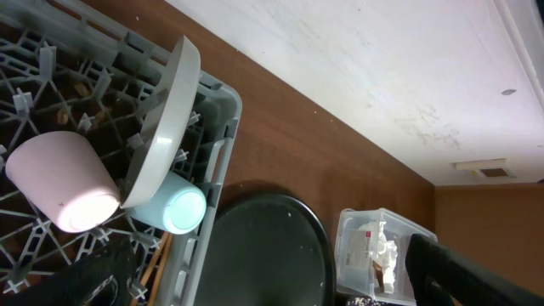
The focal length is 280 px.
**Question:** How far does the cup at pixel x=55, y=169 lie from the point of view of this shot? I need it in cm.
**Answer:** I'd say 25.2 cm.

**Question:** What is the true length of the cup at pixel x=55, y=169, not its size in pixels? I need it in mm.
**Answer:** 103 mm end to end.

